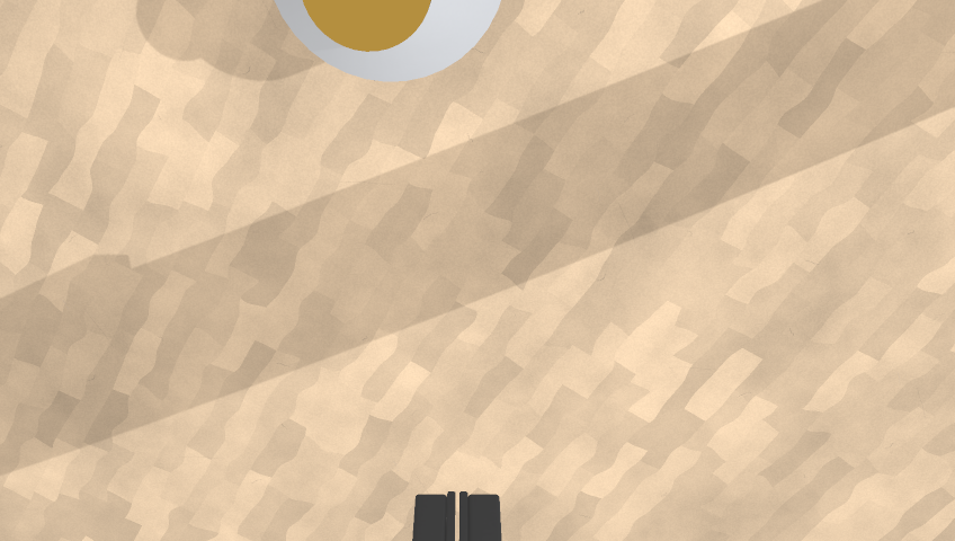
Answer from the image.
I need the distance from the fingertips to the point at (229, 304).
268 mm

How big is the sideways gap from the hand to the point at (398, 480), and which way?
left by 33 mm

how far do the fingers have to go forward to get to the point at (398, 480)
226 mm

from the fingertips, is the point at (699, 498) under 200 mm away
no

